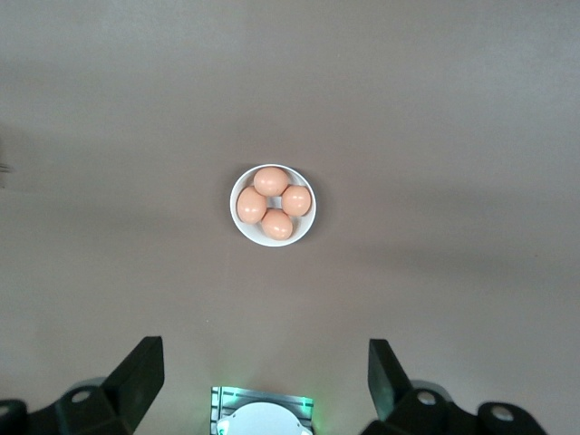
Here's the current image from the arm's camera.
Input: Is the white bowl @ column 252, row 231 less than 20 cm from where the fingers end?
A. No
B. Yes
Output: A
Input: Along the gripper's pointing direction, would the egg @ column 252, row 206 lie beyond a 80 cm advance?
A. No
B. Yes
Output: A
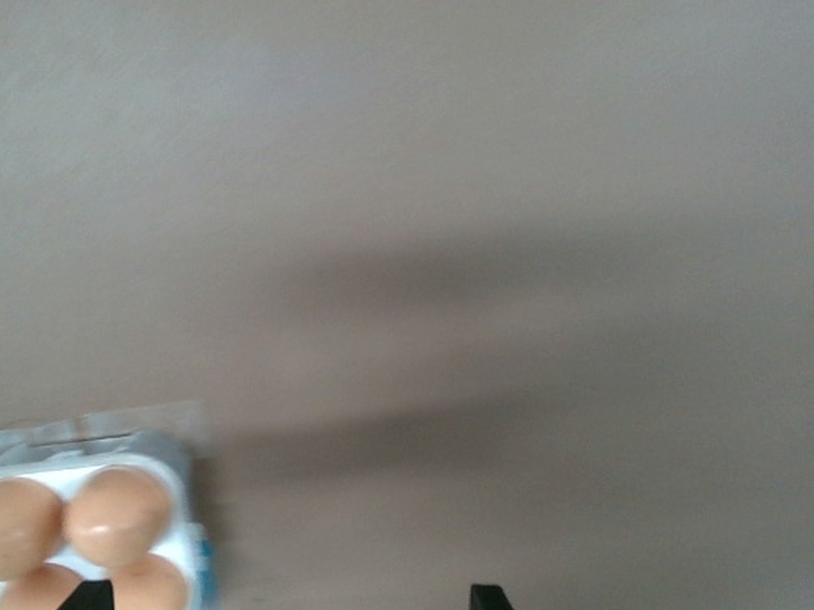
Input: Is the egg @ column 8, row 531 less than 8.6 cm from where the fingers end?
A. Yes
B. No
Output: B
